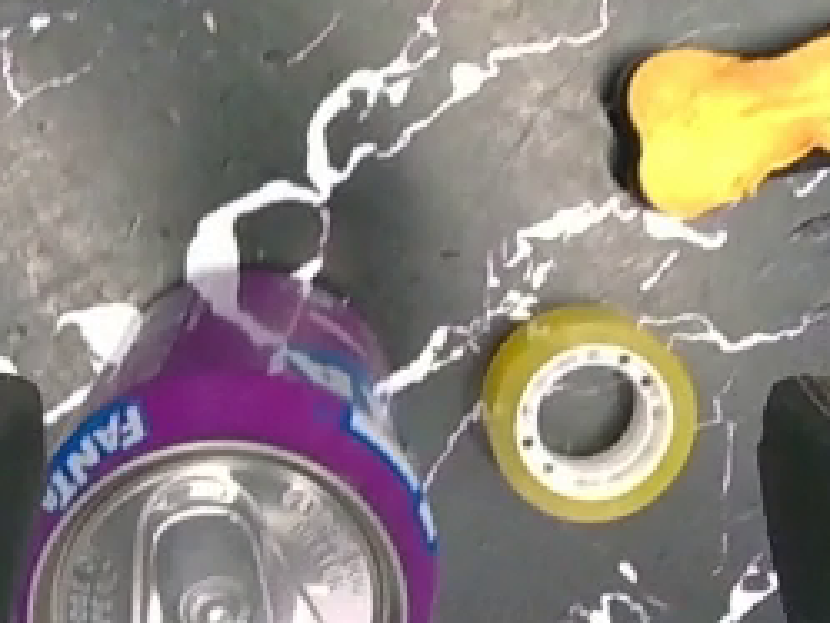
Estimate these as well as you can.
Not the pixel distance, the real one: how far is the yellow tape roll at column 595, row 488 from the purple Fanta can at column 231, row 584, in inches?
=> My estimate is 5 in.
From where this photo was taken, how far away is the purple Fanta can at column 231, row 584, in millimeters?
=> 187 mm or so.
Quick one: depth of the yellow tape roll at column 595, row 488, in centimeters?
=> The camera is 30 cm from the yellow tape roll at column 595, row 488.
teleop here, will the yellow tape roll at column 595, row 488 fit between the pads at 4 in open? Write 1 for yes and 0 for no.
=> 1
